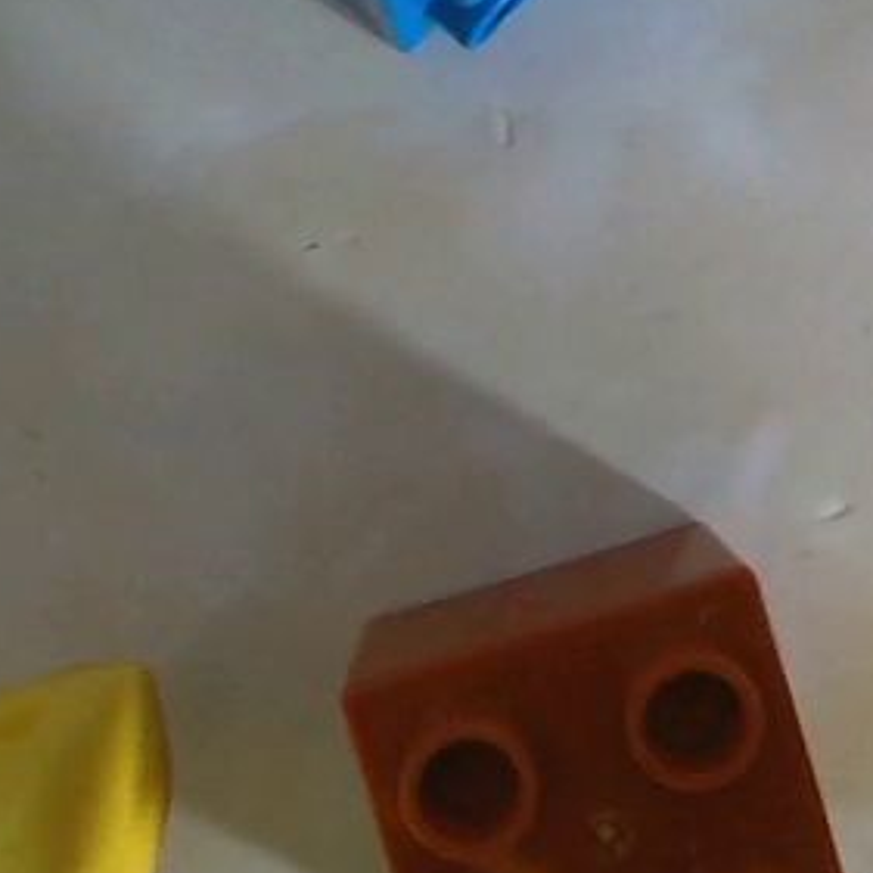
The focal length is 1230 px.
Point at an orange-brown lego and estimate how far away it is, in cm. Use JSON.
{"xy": [585, 759], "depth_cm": 8.6}
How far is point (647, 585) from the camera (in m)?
0.091
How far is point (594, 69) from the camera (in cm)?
10.7
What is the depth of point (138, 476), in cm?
10.6
